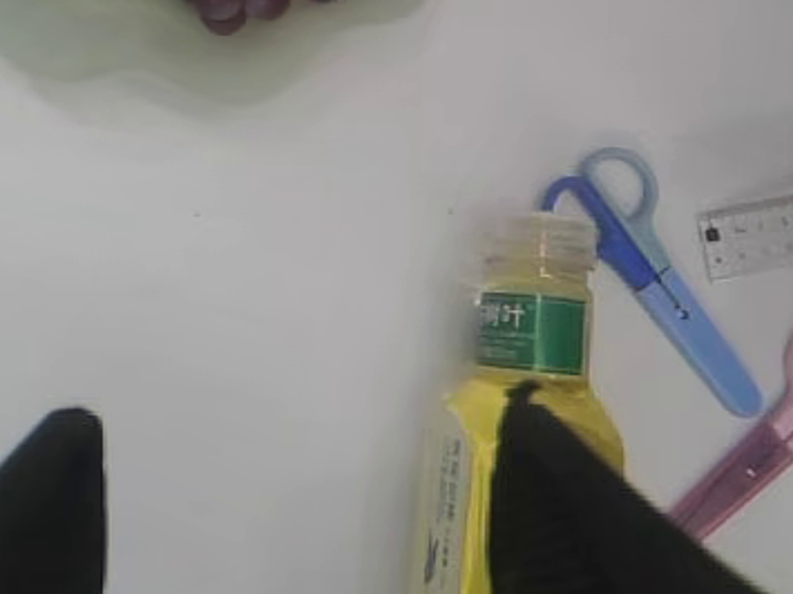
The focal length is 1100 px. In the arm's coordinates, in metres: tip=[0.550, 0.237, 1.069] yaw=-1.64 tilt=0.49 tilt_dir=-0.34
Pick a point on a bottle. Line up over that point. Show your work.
Bottle: pixel (534, 300)
Going straight down, the gripper lands at: (172, 361)
Error right in the picture ≈ 0.128 m
Error up in the picture ≈ 0.025 m
Picture right, in the arm's axes = (cos(yaw), sin(yaw)) = (cos(-1.64), sin(-1.64)) = (-0.069, -0.998)
Picture up, in the arm's axes = (-sin(yaw), cos(yaw)) = (0.998, -0.069)
Move = error right · picture right + error up · picture up = 0.128 · (-0.069, -0.998) + 0.025 · (0.998, -0.069) = (0.016, -0.129) m
Goal = tip + move = (0.550, 0.237) + (0.016, -0.129) = (0.566, 0.108) m
Distance to move = √(0.016² + (-0.129)²) = 0.130 m
Already lined up (within 0.02 m)? 0.130 ≥ 0.02, so no
